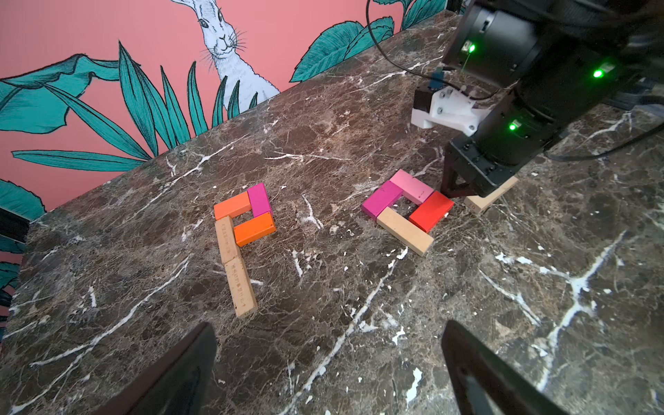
viewer distance to the marble tabletop @ 359,323 (centimetres): 28
viewer distance to the light orange block @ 233,209 (centimetres): 38
viewer distance to the magenta block @ 259,199 (centimetres): 38
viewer distance to the deep orange block @ 255,230 (centimetres): 36
viewer distance to the spot at pixel 302,231 (centimetres): 36
viewer distance to the spot at pixel 172,37 (centimetres): 44
